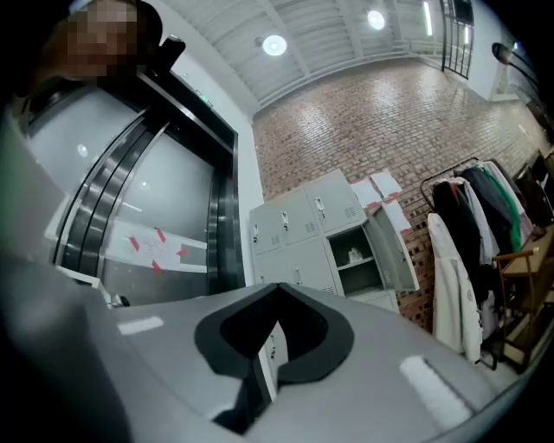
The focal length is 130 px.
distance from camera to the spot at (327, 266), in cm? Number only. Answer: 75.6
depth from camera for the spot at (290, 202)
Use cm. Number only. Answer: 104.8
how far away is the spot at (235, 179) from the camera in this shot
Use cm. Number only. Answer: 129.1
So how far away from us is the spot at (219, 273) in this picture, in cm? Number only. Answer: 95.7
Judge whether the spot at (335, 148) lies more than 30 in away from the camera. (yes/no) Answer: Yes.
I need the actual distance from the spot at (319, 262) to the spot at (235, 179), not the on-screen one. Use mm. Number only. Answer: 1107
